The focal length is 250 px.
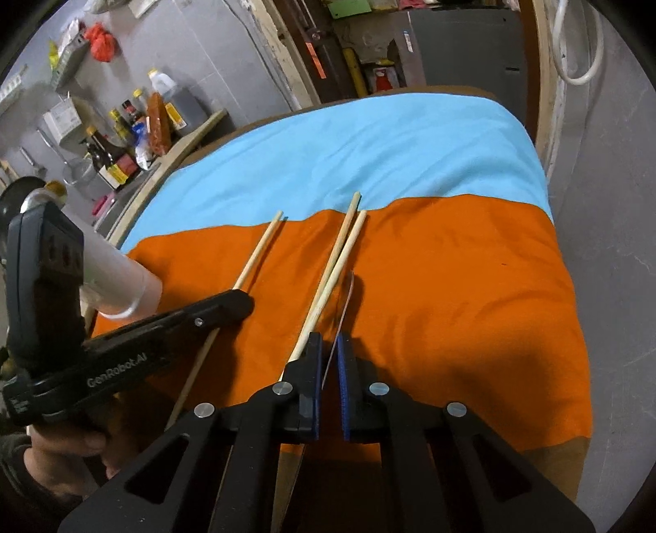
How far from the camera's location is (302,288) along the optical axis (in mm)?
151

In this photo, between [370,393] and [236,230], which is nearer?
[370,393]

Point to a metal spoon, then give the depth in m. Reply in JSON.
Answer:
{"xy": [348, 291], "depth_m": 0.141}

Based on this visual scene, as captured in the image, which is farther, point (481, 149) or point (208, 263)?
point (208, 263)

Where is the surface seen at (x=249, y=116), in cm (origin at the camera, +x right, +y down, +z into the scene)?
(-22.4, -46.0, 61.0)

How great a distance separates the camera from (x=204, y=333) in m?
0.133

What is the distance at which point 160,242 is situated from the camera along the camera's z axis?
0.238 metres

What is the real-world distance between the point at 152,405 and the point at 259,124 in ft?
1.076

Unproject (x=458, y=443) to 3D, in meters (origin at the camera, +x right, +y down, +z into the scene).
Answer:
(0.037, 0.047, 0.050)

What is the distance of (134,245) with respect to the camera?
26.3 centimetres

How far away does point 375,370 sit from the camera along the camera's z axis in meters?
0.092

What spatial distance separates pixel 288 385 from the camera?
8.0 cm

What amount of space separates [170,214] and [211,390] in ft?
0.731

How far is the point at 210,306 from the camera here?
0.453 feet

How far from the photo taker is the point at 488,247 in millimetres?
124

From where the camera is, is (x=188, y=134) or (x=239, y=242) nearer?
(x=239, y=242)

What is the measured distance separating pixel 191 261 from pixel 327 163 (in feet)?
0.485

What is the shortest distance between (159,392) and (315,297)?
5.40 inches
